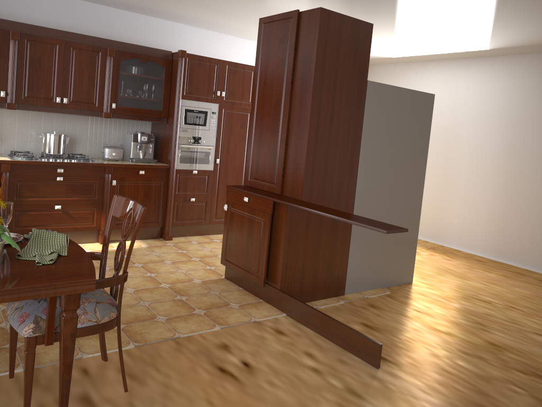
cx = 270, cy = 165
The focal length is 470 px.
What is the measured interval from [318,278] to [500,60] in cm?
383

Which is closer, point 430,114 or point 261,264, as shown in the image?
point 261,264

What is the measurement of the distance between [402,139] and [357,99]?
67 centimetres

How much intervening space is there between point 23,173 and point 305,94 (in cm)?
266

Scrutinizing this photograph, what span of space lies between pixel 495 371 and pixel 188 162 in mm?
3527

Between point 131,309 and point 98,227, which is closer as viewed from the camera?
point 131,309

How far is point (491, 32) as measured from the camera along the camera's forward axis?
181 inches

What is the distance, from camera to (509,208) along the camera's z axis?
5.53 m

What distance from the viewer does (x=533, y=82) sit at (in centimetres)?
536

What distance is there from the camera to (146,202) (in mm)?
4947

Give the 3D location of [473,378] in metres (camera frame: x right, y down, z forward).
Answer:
(1.15, 1.21, 2.66)

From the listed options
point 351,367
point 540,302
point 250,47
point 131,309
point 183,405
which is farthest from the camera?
point 250,47

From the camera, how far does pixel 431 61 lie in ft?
21.2

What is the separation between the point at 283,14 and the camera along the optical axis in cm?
362

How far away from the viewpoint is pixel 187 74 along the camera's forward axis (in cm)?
506

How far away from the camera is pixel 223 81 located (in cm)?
533

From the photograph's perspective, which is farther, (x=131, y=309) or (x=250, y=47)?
(x=250, y=47)

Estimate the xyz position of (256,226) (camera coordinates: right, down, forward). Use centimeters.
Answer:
(-11, 45, 354)

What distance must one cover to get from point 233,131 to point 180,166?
0.77 metres

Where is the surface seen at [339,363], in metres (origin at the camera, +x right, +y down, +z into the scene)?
(0.39, 1.13, 2.70)

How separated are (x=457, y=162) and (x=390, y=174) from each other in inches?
98.6

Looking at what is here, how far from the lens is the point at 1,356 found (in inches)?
94.9

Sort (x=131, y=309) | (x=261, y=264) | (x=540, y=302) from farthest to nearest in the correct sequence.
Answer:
(x=540, y=302), (x=261, y=264), (x=131, y=309)
